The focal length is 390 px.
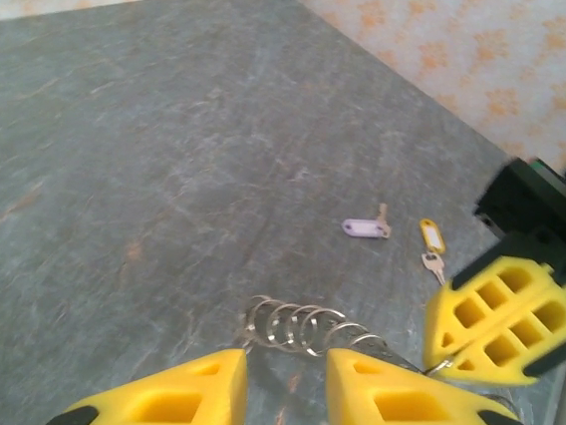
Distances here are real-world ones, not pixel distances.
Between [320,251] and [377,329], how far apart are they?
90 millimetres

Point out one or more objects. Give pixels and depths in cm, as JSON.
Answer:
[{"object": "whitish key", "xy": [366, 226], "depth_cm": 42.6}, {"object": "table", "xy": [117, 131], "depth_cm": 40.5}, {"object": "yellow-headed key", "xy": [430, 242], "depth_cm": 44.2}]

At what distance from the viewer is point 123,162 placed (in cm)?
38.2

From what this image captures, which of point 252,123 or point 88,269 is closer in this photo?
point 88,269

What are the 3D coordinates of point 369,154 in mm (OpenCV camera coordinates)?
(113, -76, 516)

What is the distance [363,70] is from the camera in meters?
0.655

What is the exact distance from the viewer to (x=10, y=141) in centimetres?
35.8

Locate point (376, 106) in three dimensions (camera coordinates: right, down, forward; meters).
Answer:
(0.141, -0.160, 0.596)

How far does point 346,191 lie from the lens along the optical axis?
0.457 m

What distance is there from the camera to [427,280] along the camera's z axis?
410 millimetres

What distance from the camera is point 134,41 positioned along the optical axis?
1.672 ft

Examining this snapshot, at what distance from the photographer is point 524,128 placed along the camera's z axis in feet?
2.169

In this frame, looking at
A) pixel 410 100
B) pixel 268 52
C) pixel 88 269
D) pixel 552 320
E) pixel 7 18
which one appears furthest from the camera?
pixel 410 100

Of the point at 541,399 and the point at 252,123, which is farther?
the point at 252,123

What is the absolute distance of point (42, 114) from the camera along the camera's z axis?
38.8 cm

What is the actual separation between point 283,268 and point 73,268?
17.6 centimetres

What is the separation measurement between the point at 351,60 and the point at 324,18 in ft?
0.635

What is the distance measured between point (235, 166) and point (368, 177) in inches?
6.57
